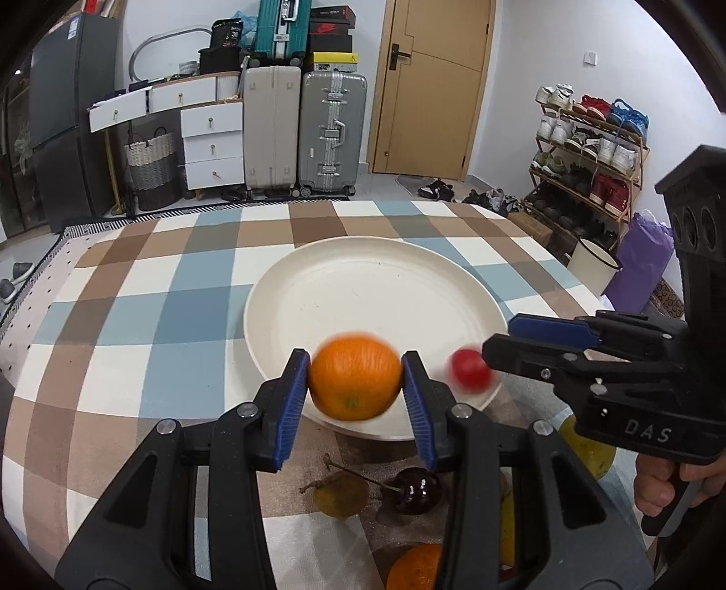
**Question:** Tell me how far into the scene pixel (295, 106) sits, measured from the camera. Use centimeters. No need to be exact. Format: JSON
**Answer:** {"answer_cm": 142}

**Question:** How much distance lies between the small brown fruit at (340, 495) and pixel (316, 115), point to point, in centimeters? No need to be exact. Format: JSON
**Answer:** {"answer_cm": 181}

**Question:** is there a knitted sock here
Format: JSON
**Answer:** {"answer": false}

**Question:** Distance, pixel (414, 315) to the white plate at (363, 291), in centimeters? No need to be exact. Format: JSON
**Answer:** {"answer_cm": 5}

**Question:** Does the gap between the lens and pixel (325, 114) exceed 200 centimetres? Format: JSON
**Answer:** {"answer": false}

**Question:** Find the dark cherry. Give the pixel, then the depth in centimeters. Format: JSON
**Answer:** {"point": [415, 493], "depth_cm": 11}

